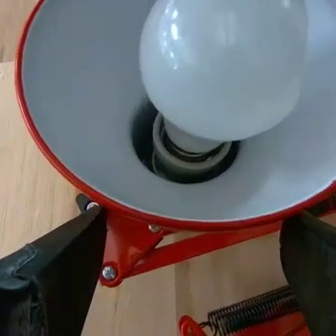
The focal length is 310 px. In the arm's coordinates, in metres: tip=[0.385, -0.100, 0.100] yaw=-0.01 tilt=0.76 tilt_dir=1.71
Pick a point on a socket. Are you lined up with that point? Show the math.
Socket: at (187, 155)
Going straight down, the gripper lands at: (203, 257)
Offset right in the picture ~ -0.002 m
Offset up in the picture ~ 0.033 m
Picture right, in the arm's axes = (cos(yaw), sin(yaw)) = (cos(-0.01), sin(-0.01)) = (1.000, -0.010)
Picture up, in the arm's axes = (-sin(yaw), cos(yaw)) = (0.010, 1.000)
Move = offset right * picture right + offset up * picture up = -0.002 * (1.000, -0.010) + 0.033 * (0.010, 1.000) = (-0.002, 0.033) m
Target = tip + move = (0.385, -0.100) + (-0.002, 0.033) = (0.383, -0.067) m
Distance to move = sqrt((-0.002)**2 + 0.033**2) = 0.033 m
Lined up (within 0.02 m)? 0.033 >= 0.02, so no
